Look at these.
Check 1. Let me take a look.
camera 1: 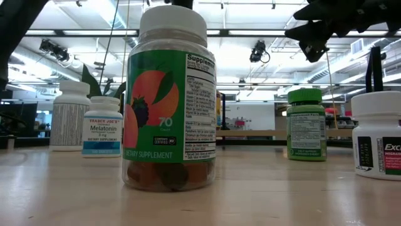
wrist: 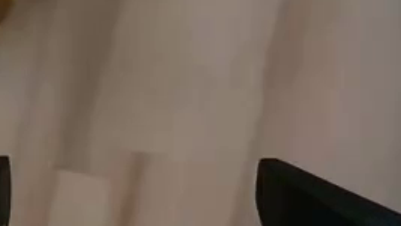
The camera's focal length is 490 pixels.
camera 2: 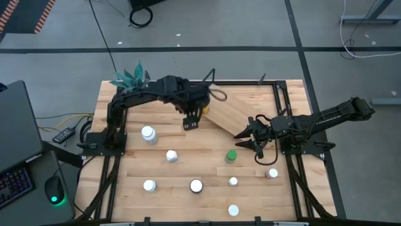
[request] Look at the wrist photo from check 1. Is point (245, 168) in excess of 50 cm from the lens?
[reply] No
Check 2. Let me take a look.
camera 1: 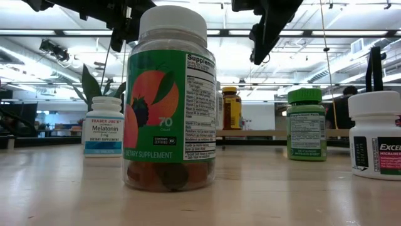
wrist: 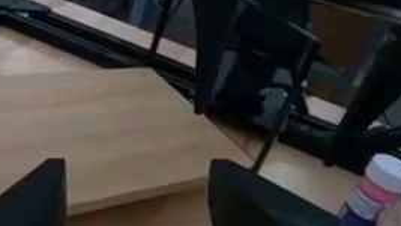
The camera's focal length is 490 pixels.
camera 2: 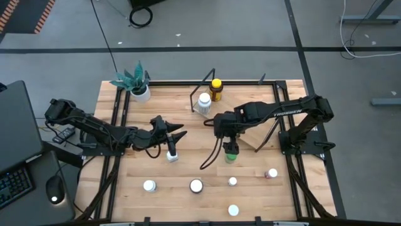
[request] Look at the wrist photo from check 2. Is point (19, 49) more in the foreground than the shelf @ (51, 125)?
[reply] No
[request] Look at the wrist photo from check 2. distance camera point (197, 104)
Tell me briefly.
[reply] 28.2 cm.
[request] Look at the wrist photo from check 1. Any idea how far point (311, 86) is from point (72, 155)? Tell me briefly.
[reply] I get 17.8 cm.
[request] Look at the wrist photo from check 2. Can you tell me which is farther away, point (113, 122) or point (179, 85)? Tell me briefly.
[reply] Point (179, 85).
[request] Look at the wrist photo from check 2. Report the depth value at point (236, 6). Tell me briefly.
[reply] I'd estimate 26.9 cm.
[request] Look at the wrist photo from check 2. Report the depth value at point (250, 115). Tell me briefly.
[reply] It's 64.0 cm away.
